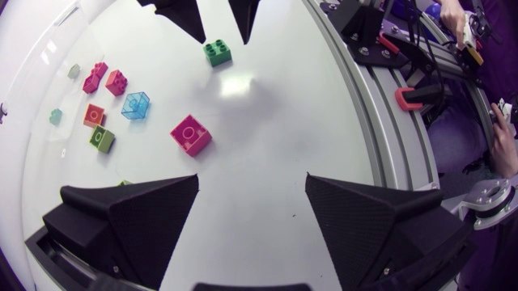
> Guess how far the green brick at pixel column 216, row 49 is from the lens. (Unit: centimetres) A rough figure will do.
24 centimetres
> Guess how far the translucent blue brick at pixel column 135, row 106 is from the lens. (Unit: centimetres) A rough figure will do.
21 centimetres
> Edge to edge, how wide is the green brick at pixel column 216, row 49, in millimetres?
33 millimetres
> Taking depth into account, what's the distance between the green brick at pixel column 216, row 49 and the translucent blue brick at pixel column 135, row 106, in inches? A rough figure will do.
5 inches
